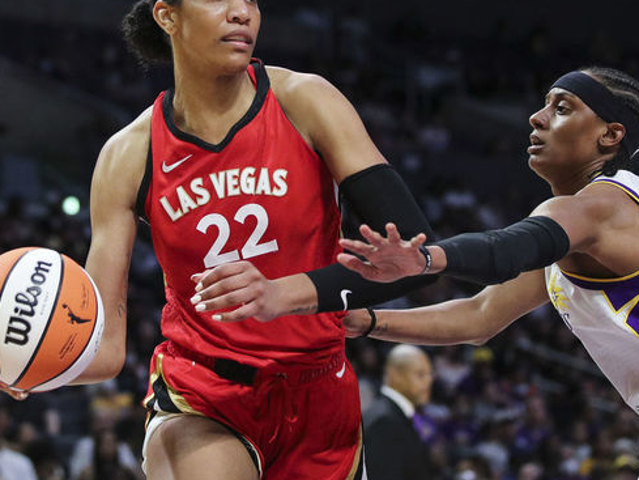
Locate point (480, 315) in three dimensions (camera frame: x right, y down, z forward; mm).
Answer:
(573, 271, 4210)

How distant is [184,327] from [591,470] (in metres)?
8.70

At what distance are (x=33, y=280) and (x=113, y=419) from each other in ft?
24.6

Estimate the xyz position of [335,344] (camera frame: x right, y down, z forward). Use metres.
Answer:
(0.05, 0.33, 3.71)

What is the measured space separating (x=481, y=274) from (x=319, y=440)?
860 millimetres

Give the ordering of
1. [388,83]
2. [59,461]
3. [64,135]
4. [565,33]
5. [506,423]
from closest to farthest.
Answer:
[59,461] → [506,423] → [64,135] → [388,83] → [565,33]

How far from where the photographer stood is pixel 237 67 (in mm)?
3568

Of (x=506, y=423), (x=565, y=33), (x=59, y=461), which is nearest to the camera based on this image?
(x=59, y=461)

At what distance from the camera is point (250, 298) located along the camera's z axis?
9.64ft

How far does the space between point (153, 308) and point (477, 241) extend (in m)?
10.7

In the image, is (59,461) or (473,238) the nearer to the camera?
(473,238)

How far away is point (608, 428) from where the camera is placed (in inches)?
526

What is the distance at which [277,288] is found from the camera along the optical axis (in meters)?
3.04

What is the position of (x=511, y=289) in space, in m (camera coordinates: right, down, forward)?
(0.68, 0.18, 4.21)

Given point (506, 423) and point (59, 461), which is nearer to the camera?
point (59, 461)

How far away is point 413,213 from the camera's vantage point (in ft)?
11.2

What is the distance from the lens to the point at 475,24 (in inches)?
1019

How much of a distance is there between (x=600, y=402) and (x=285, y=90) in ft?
39.4

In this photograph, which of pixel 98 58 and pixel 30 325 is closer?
pixel 30 325

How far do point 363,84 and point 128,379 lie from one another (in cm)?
1108

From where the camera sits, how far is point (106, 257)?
365 centimetres

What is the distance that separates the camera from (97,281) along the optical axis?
3641mm

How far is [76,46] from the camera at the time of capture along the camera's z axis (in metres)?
20.3
